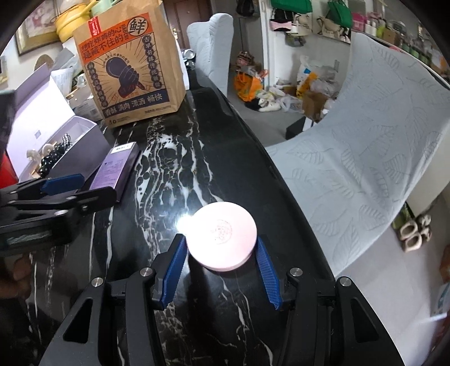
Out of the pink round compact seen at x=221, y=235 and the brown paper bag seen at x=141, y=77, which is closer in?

the pink round compact

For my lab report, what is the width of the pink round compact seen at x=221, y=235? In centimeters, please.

4.8 centimeters

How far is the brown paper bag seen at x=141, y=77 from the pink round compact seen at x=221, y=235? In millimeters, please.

270 millimeters

